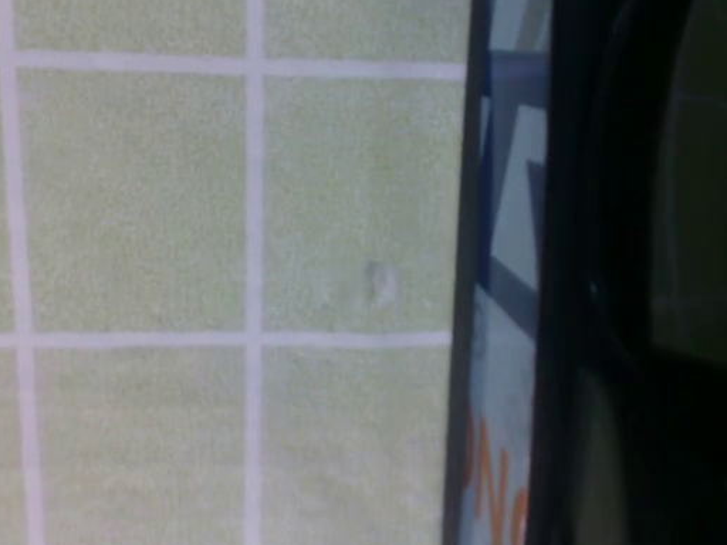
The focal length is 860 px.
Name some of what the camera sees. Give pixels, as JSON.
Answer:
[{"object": "glasses", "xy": [690, 190]}]

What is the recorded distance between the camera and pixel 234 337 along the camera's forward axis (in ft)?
0.50

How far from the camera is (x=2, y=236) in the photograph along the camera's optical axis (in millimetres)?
143

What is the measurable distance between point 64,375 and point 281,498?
45 mm

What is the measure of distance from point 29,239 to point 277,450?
57mm

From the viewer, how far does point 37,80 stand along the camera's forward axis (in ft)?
0.45

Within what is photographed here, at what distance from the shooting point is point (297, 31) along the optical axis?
140 millimetres

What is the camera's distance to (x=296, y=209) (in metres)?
0.15

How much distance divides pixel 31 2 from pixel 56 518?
0.294 feet

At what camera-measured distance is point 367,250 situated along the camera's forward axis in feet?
0.49

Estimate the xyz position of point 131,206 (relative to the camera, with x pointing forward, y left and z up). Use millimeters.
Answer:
(144, 39, 11)

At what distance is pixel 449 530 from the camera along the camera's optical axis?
0.541 feet

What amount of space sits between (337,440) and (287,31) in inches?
2.87

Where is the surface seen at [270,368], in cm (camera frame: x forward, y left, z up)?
(15.4, 1.7, -1.7)

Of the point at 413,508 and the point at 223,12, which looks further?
the point at 413,508

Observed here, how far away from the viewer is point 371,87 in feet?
0.47
